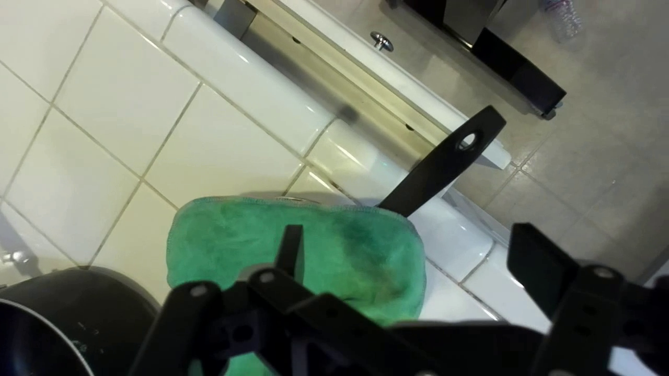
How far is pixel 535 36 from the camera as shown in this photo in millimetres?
1116

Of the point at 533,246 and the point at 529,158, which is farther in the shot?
the point at 529,158

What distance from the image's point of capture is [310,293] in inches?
4.18

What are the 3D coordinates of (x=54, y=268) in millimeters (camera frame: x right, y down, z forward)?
(-280, 77, 380)

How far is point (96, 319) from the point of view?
29.8 centimetres

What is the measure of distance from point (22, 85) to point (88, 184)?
0.11 meters

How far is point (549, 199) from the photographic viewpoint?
115.9 centimetres

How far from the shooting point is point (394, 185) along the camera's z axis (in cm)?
30.0

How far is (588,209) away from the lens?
3.730ft

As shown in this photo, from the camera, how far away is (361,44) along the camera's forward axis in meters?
0.35

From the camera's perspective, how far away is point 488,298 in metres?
0.29

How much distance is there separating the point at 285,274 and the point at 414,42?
1.20 metres

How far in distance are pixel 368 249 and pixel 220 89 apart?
18.5cm

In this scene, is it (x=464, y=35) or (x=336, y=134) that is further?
(x=464, y=35)

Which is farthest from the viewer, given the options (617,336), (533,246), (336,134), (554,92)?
(554,92)

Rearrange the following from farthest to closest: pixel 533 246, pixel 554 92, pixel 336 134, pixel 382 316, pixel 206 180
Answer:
pixel 554 92
pixel 206 180
pixel 336 134
pixel 382 316
pixel 533 246

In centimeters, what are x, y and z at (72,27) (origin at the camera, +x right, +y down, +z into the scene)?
(-23.6, -14.6, 34.3)

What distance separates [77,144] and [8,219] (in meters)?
0.12

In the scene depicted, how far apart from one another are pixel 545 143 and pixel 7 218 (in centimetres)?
123.0

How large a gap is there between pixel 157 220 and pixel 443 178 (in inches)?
10.09

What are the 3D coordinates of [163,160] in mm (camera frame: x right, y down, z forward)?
(-154, -27, 340)

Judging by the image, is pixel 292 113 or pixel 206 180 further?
pixel 206 180

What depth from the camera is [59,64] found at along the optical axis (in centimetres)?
35.1
